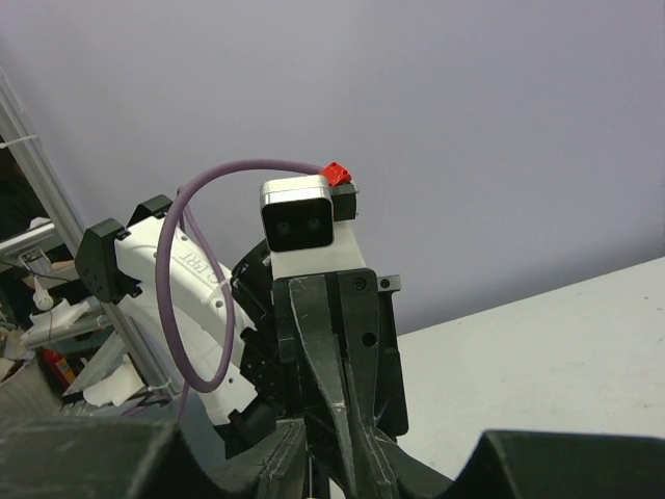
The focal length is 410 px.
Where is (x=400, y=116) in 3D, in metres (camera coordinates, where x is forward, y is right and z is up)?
(0.671, 0.115, 0.215)

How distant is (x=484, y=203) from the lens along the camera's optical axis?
738mm

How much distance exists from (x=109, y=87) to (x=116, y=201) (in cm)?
18.2

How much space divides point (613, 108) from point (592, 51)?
0.105 metres

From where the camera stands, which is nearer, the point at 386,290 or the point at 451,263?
the point at 386,290

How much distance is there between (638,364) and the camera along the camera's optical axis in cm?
55.3

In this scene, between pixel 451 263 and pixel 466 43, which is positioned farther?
pixel 451 263

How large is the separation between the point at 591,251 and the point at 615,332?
223 millimetres

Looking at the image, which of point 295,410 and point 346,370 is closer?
point 346,370

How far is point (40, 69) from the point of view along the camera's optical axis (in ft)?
1.991

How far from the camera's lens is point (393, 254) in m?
0.767

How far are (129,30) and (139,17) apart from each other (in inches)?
1.00

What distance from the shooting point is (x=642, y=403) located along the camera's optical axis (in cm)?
49.9

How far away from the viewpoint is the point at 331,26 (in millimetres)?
610

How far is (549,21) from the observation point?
63.0cm

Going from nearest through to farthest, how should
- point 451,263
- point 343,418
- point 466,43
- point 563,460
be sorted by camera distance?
point 563,460, point 343,418, point 466,43, point 451,263

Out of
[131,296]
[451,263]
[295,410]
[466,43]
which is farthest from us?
[451,263]

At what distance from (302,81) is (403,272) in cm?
38.6

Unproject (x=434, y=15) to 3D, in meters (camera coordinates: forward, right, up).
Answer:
(0.614, 0.158, 0.353)

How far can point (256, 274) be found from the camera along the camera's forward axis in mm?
311

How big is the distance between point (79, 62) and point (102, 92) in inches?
1.88

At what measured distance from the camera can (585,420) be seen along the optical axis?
0.502 metres

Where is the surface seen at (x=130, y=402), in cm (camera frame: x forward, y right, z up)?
(83.1, -41.0, -31.7)
